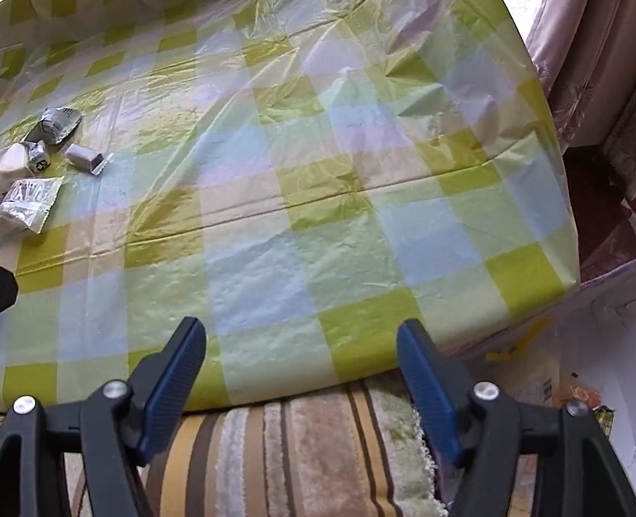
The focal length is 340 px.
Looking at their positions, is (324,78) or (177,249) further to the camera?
(324,78)

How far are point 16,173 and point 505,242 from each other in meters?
0.423

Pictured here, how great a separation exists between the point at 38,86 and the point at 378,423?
0.612 metres

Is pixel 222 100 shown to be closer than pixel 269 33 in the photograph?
Yes

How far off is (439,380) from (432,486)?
0.355 ft

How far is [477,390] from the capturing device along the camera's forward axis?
76mm

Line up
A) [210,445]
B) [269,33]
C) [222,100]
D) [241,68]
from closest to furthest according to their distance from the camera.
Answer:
1. [210,445]
2. [222,100]
3. [241,68]
4. [269,33]

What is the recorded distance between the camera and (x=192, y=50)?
1.138 feet

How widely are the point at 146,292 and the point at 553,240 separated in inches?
11.07

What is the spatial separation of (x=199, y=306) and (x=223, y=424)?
69mm

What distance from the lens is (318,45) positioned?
12.40 inches

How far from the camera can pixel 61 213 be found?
8.54 inches

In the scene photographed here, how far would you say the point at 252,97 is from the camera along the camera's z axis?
0.282 metres

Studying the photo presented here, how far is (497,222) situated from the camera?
217mm

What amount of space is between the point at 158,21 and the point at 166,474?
23.50 inches

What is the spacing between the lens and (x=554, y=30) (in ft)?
1.908

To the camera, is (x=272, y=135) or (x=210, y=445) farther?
(x=272, y=135)

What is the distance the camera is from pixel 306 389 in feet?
0.556

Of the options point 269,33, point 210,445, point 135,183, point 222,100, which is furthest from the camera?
point 269,33

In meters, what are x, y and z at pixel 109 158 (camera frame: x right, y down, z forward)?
(-0.181, -0.085, 0.246)

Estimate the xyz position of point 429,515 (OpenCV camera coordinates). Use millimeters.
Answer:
(53, 122, 120)

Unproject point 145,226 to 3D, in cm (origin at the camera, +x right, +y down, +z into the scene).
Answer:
(-11.8, -2.0, 21.0)

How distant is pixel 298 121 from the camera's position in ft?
0.867
